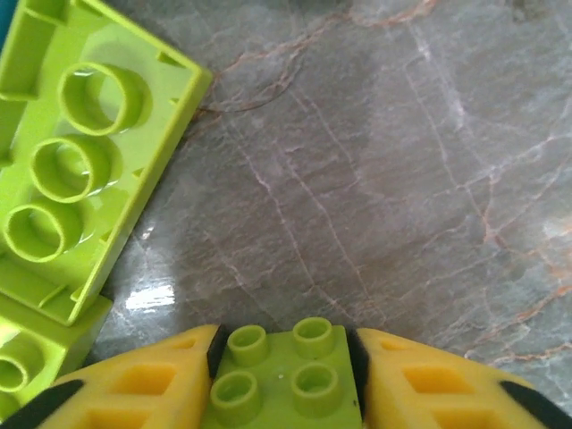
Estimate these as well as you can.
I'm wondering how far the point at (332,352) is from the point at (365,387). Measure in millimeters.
11mm.

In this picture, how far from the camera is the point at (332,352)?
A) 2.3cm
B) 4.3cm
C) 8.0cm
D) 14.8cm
C) 8.0cm

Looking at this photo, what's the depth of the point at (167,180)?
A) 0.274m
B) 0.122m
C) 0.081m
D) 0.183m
C) 0.081m

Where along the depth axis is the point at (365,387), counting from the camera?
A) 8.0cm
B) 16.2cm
A) 8.0cm

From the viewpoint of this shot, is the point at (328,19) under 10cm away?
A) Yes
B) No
A) Yes

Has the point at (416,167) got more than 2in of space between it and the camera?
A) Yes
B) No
A) Yes

